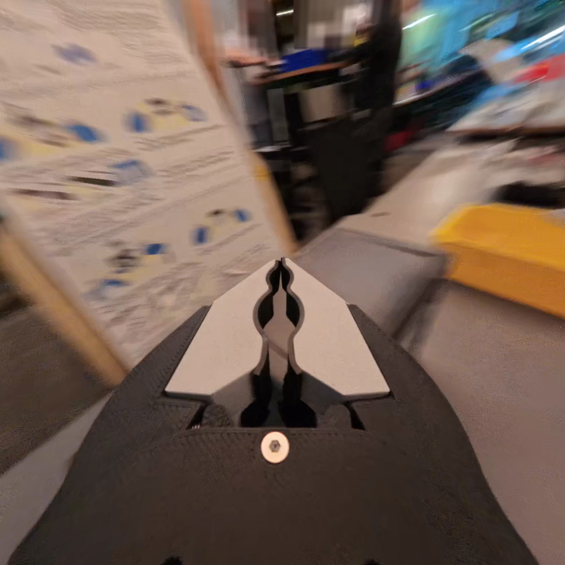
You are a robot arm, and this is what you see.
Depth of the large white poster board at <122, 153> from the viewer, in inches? 10.9 inches.
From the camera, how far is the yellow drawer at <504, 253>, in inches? 17.4 inches.
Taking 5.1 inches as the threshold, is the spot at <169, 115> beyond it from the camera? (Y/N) Y.
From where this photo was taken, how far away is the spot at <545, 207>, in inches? 30.6 inches.
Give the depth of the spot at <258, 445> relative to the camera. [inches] 2.0 inches.
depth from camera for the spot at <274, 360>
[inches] 8.0 inches.
